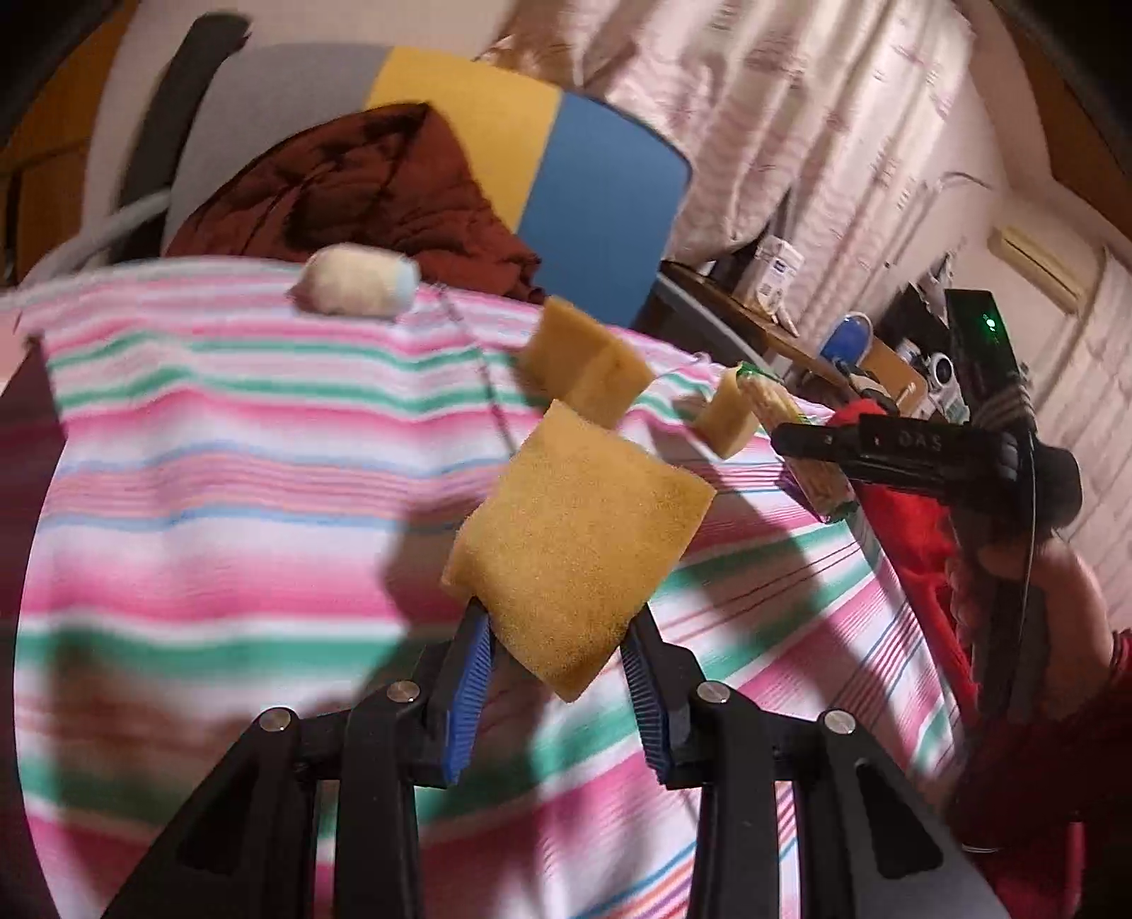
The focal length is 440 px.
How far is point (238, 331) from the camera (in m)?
0.193
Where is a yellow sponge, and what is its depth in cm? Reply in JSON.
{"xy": [584, 524], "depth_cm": 11.7}
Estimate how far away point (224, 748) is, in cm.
7.3
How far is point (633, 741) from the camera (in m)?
0.123
